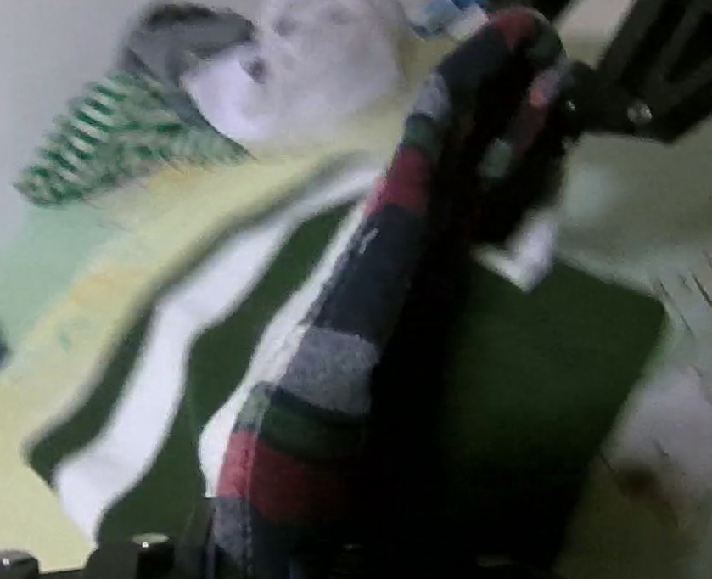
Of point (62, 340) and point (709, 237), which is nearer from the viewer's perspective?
point (709, 237)

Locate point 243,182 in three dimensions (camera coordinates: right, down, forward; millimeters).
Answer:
(-88, -87, 494)

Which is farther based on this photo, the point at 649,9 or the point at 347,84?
the point at 347,84

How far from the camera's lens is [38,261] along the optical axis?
1.853 ft

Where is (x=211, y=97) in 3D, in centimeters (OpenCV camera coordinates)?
(-11.0, -15.5, 47.8)

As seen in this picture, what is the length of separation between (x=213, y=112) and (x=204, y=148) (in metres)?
0.07

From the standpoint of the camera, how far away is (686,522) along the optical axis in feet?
0.60

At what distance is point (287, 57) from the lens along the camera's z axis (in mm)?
453

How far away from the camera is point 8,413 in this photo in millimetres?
390

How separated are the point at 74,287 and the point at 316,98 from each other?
0.25m

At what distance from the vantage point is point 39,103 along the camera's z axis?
627 millimetres

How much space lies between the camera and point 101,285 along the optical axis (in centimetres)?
46.9

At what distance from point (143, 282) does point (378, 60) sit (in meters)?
0.25

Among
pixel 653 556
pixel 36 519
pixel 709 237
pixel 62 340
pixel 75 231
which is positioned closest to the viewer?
pixel 653 556

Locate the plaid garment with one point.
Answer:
[307, 382]

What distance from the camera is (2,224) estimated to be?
2.032 feet

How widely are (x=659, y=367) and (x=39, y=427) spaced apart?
35.8 cm

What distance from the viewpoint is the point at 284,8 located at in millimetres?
476
